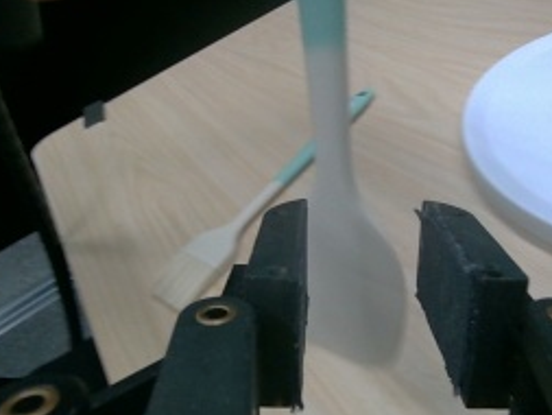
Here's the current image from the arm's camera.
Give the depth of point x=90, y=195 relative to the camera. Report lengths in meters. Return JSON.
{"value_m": 0.374}
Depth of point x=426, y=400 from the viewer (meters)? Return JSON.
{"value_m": 0.177}
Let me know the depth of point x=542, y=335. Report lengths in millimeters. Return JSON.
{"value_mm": 62}
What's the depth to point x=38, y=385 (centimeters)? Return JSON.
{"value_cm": 6.4}
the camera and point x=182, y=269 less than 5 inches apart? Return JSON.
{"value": false}
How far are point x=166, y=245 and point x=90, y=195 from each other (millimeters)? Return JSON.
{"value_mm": 110}
